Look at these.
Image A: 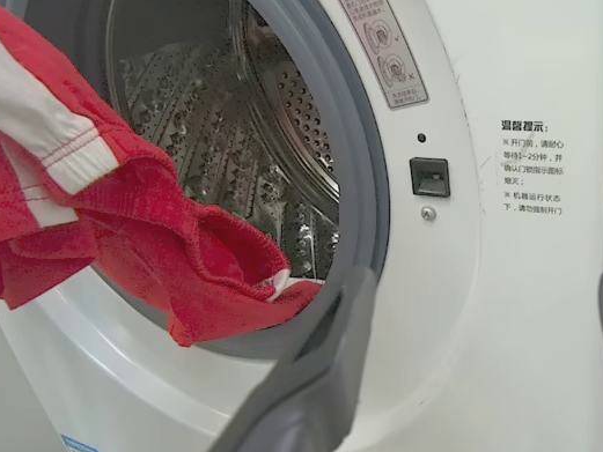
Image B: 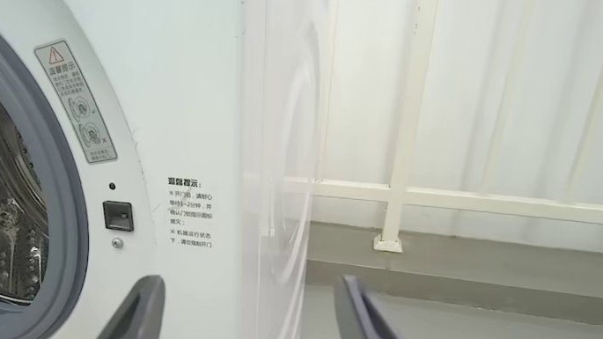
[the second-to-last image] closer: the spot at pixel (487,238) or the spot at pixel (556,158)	the spot at pixel (556,158)
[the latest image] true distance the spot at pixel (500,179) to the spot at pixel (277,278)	92 cm
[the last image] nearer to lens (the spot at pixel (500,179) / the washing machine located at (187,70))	the washing machine located at (187,70)
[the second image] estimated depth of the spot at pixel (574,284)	118 cm
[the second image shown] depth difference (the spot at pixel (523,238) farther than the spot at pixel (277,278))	88 cm
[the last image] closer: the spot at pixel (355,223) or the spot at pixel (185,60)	the spot at pixel (185,60)
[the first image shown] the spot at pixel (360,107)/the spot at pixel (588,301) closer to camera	the spot at pixel (588,301)
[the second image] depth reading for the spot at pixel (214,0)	23 cm
